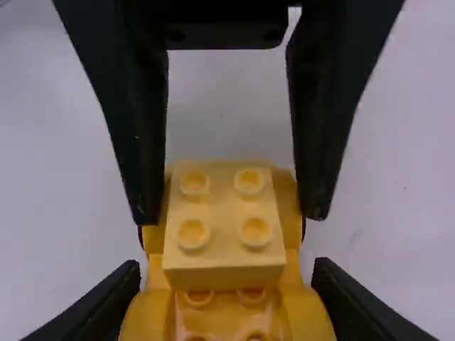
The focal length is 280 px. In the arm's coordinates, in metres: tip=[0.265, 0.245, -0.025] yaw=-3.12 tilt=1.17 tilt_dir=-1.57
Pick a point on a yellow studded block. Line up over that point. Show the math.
Yellow studded block: at (225, 245)
Going straight down, the gripper lands at: (230, 275)
Gap right in the picture ~ -0.002 m
Gap up in the picture ~ -0.001 m
Picture right, in the arm's axes = (cos(yaw), sin(yaw)) = (cos(-3.12), sin(-3.12)) = (-1.000, -0.022)
Picture up, in the arm's axes = (-sin(yaw), cos(yaw)) = (0.022, -1.000)
Move = gap right * picture right + gap up * picture up = -0.002 * (-1.000, -0.022) + (-0.001) * (0.022, -1.000) = (0.002, 0.001) m
New position = tip + move = (0.265, 0.245) + (0.002, 0.001) = (0.267, 0.246) m
Length of the move = sqrt(0.002**2 + 0.001**2) = 0.002 m
Lined up before the move (within 0.02 m)? 0.002 < 0.02, so yes
